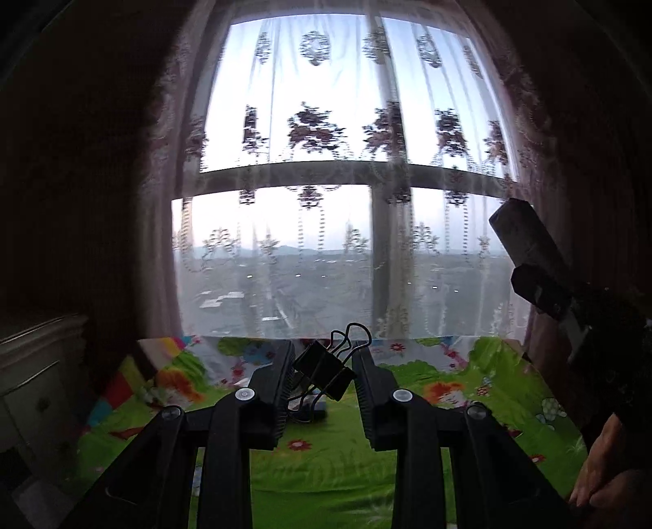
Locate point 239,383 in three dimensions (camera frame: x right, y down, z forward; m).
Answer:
(-0.203, 0.255, 0.566)

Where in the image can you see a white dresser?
(37,374)

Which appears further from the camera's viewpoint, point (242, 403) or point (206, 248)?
point (206, 248)

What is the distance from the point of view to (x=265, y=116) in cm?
66.2

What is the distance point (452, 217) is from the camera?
2.298 feet

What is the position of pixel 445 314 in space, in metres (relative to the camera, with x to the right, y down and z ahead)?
(0.406, 0.112, 0.752)

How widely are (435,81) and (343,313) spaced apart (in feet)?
2.97

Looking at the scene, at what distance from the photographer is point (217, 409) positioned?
0.07m

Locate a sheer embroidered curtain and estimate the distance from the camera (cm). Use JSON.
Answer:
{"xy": [351, 163], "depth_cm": 67.6}

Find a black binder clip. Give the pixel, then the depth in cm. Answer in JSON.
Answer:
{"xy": [326, 372], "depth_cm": 10.9}

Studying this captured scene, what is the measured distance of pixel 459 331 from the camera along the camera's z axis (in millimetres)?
759

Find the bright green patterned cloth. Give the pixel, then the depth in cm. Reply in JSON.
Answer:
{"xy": [326, 460], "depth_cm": 31.7}

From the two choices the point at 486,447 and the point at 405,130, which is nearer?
the point at 486,447

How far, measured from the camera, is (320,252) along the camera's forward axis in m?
0.73

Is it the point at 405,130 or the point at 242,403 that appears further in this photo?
the point at 405,130

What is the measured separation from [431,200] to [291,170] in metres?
0.44

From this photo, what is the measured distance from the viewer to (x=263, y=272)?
2.416 ft

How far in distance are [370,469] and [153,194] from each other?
2.348 ft

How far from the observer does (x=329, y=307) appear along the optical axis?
2.496 feet

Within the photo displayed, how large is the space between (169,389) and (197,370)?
0.396 ft

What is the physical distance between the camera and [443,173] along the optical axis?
2.222 ft
